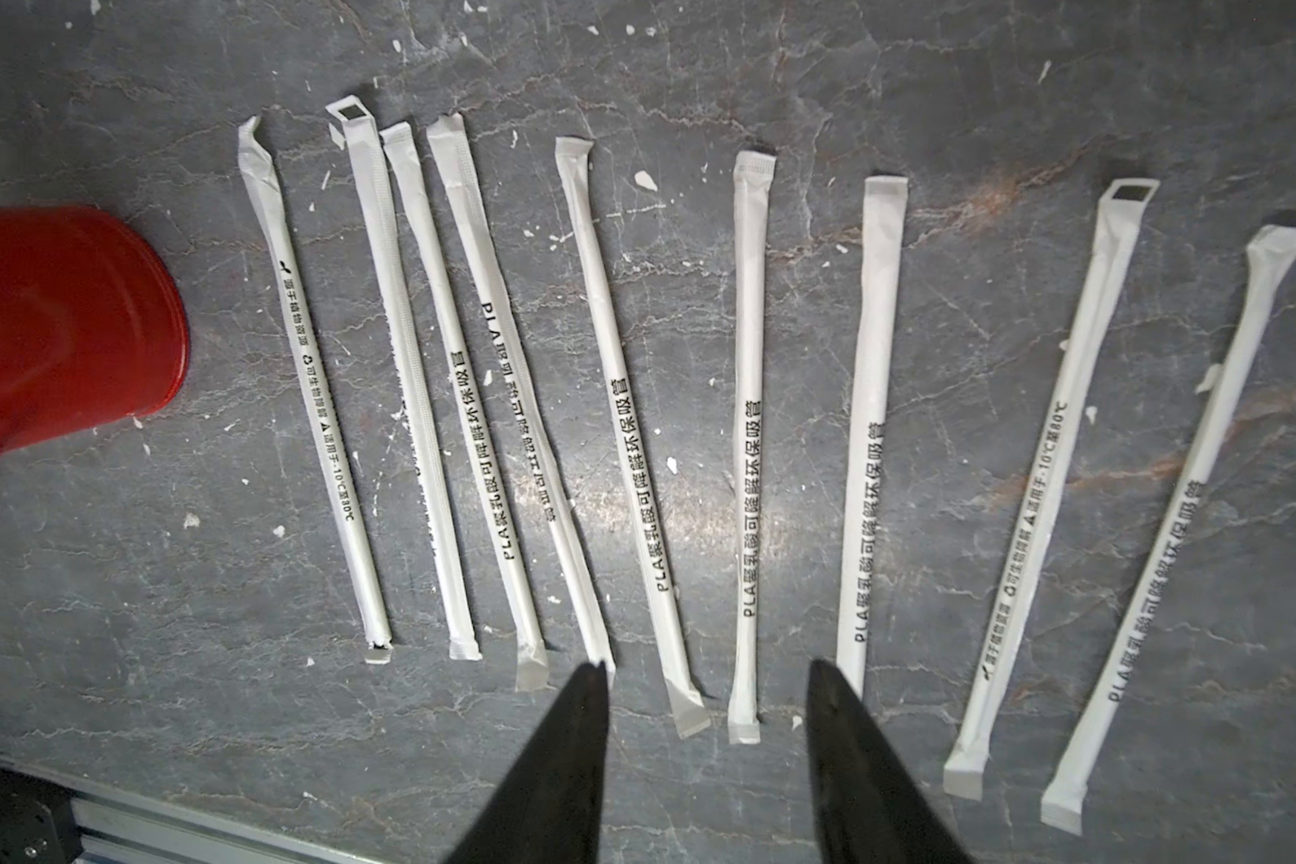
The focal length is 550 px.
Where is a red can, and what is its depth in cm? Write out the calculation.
Location: (70, 304)
Opposite edges: (73, 206), (73, 431)
Apparent span = 431 - 206 = 225 px
True span ≈ 8.8 cm
Depth = focal length × true span / apparent span = 550 × 8.8 / 225 = 21.5 cm
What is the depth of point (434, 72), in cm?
20.5
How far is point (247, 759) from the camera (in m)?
0.317
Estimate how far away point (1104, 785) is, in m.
0.233
